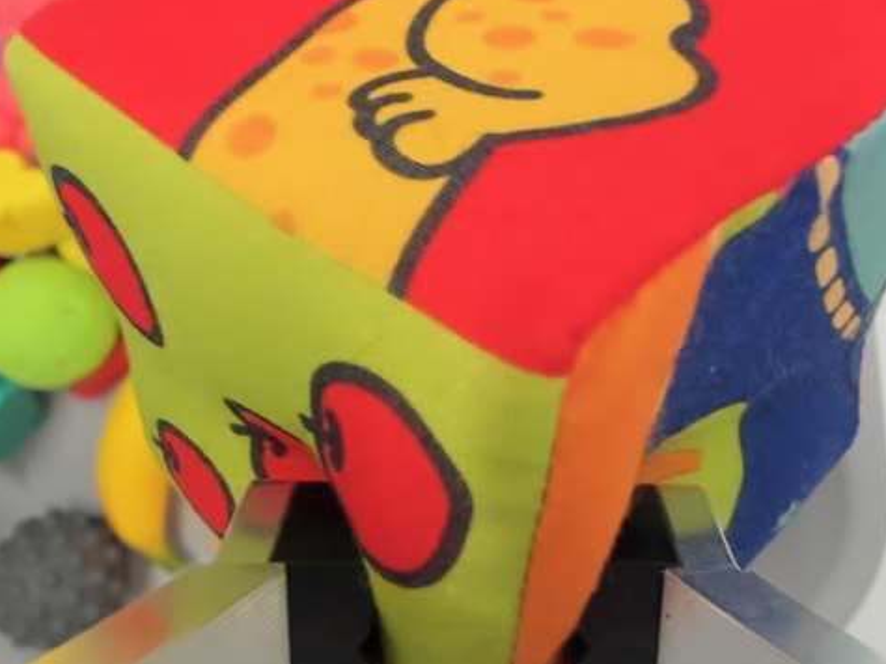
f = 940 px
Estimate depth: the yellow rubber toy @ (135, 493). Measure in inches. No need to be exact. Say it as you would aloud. Nineteen inches.
